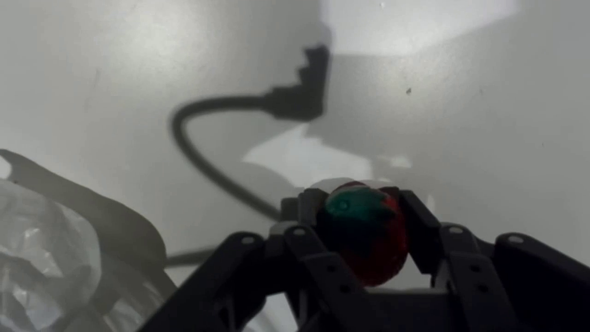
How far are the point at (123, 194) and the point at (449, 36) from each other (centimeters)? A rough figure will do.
around 18 centimeters
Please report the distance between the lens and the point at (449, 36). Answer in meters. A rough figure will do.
around 0.16 meters
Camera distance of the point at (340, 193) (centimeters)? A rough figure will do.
around 15 centimeters
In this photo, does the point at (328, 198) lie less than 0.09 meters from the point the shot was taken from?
no
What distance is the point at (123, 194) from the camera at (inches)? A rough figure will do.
around 7 inches
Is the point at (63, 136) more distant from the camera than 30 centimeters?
no
